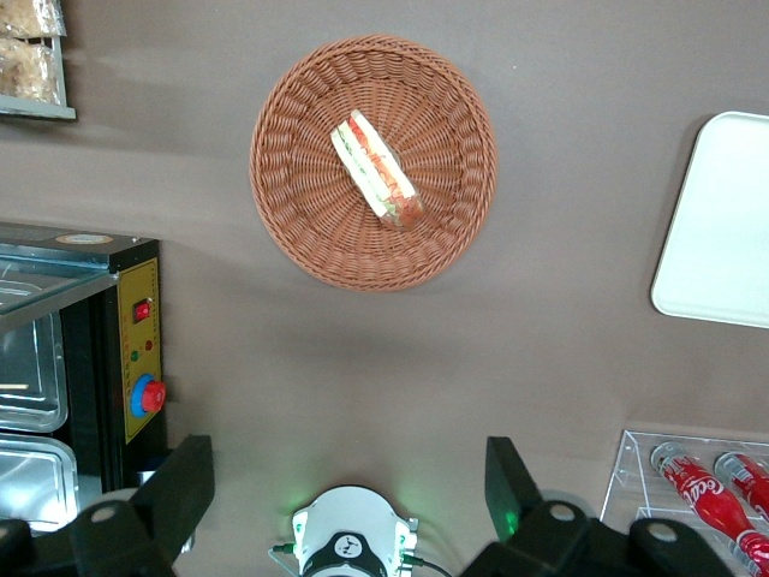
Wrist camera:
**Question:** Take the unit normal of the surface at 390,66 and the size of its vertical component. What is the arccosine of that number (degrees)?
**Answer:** About 60°

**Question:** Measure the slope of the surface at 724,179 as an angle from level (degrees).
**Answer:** About 1°

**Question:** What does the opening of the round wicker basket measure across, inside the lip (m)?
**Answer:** About 0.275 m

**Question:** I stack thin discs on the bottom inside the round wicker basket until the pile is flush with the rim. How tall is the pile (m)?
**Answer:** About 0.043 m

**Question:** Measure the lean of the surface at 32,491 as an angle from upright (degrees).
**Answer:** About 90°

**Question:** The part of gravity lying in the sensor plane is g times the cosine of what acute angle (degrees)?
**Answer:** About 74°

